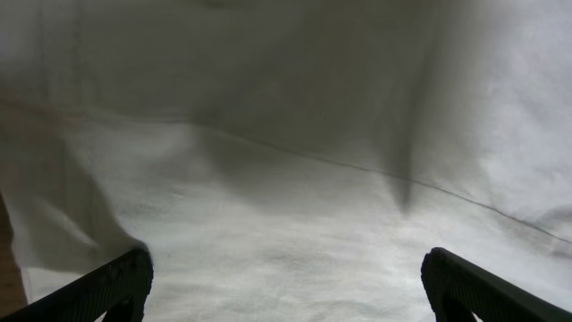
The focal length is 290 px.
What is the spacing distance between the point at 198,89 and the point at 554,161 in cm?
14.9

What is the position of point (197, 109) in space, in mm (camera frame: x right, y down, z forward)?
(-26, -15, 82)

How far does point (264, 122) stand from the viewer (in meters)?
0.09

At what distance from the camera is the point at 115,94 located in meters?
0.07

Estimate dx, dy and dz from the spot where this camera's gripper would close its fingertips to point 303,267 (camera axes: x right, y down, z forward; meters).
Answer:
(0.007, 0.009, 0.021)

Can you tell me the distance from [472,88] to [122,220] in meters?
0.12

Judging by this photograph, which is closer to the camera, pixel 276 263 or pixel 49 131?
pixel 49 131

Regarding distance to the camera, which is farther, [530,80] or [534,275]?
[534,275]

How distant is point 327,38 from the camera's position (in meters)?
0.08

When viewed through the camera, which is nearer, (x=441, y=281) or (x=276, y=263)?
(x=441, y=281)

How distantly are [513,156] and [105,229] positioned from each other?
0.506 feet

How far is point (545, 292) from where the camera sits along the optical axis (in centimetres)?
17.0

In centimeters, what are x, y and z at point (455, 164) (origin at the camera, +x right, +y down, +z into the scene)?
(6.5, 0.1, 11.2)

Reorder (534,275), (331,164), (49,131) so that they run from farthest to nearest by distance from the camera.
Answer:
(534,275), (331,164), (49,131)

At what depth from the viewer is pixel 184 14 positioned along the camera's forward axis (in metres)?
0.07

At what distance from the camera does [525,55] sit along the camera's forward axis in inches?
3.91

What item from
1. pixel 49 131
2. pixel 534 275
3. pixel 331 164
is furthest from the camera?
pixel 534 275

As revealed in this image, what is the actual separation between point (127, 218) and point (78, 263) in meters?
0.02

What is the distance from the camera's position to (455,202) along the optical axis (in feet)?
0.40

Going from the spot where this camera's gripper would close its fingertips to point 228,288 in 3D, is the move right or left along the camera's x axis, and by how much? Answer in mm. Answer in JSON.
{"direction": "left", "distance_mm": 22}

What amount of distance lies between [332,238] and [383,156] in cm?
3.7

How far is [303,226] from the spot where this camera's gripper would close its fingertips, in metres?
0.02

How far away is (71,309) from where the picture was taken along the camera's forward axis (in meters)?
0.06

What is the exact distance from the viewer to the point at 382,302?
0.14 m

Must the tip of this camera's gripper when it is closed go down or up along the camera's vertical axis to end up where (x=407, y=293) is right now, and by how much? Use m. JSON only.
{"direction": "down", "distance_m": 0.030}

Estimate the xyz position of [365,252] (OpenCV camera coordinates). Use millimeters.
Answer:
(32, 38, 121)
